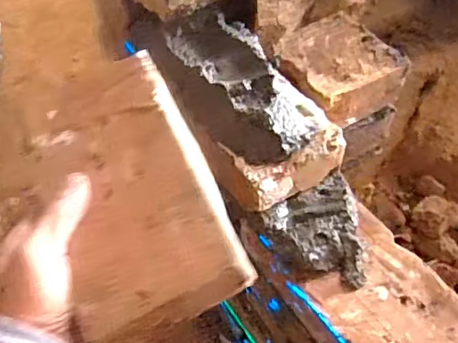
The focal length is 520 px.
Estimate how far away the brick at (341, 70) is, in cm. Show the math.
Endpoints: (307, 25), (389, 106)
Actual size ≈ 12.4 cm
Size in the image = sqrt((389 - 307)^2 + (106 - 25)^2) = 115 px
Distance = focal length * actual size / size in the image = 520 * 12.4 / 115 = 56.1 cm
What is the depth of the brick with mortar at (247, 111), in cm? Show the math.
Endpoints: (162, 26), (314, 186)
Actual size ≈ 22.0 cm
Size in the image = sqrt((314 - 162)^2 + (186 - 26)^2) = 221 px
Distance = focal length * actual size / size in the image = 520 * 22.0 / 221 = 51.8 cm
